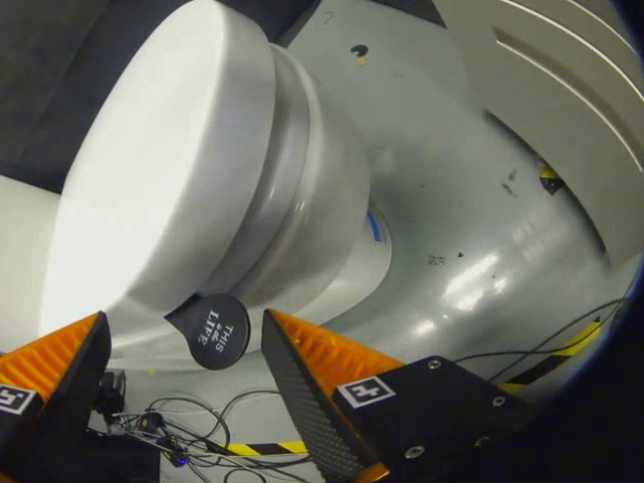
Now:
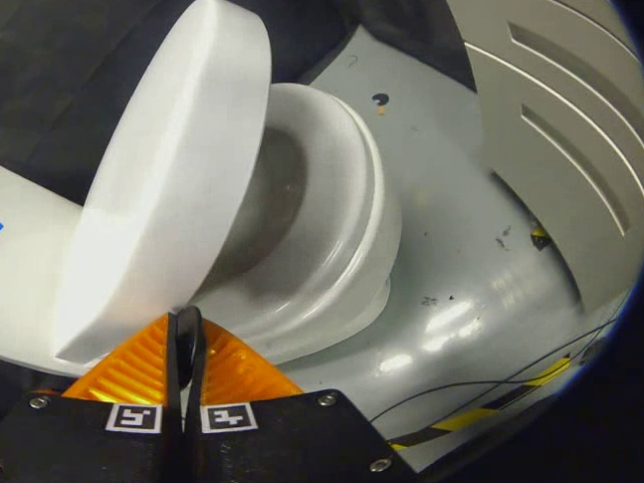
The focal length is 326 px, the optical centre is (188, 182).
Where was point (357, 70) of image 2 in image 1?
[334, 25]
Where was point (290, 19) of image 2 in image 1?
out of view
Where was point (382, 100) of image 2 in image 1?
[361, 51]
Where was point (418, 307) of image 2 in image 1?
[425, 267]
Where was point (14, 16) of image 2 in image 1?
out of view
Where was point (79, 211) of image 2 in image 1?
[57, 202]
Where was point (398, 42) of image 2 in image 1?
out of view
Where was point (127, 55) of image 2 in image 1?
[98, 44]
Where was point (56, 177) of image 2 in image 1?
[46, 172]
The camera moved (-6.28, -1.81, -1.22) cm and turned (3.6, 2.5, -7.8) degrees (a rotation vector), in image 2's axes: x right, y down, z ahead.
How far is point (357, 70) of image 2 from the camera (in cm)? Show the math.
In image 1: (334, 25)
Lens distortion: too large to triangulate
Estimated depth ≈ 86.4 cm
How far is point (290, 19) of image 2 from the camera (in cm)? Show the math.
In image 1: out of view, so can't triangulate
Estimated depth ≈ 89.0 cm
